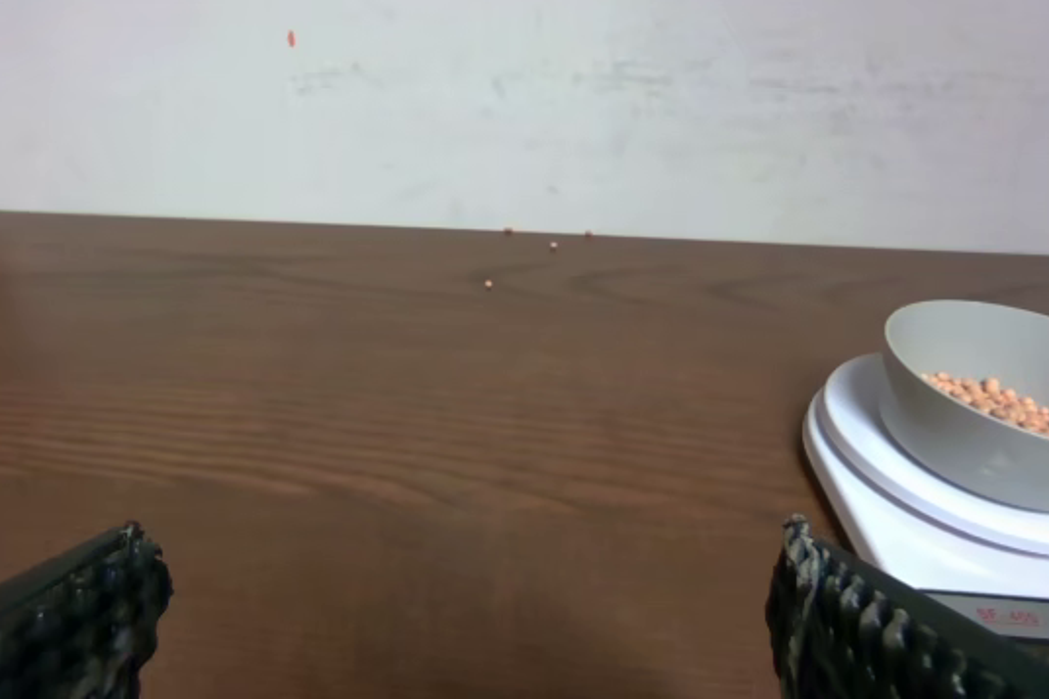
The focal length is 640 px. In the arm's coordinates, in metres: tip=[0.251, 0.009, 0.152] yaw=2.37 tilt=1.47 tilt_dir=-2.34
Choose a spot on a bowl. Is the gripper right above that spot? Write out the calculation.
Bowl: pixel (967, 429)
Spot straight below the gripper: below the picture
Gap right in the picture ≈ 0.204 m
Gap up in the picture ≈ 0.140 m
Picture right, in the arm's axes = (cos(yaw), sin(yaw)) = (cos(2.37), sin(2.37)) = (-0.717, 0.697)
Picture up, in the arm's axes = (-sin(yaw), cos(yaw)) = (-0.697, -0.717)
Move = gap right × picture right + gap up × picture up = 0.204 × (-0.717, 0.697) + 0.140 × (-0.697, -0.717) = (-0.244, 0.042) m
Goal = tip + move = (0.251, 0.009) + (-0.244, 0.042) = (0.007, 0.051) m
Distance to move = √((-0.244)² + 0.042²) = 0.248 m
Lined up (within 0.02 m)? 0.248 ≥ 0.02, so no
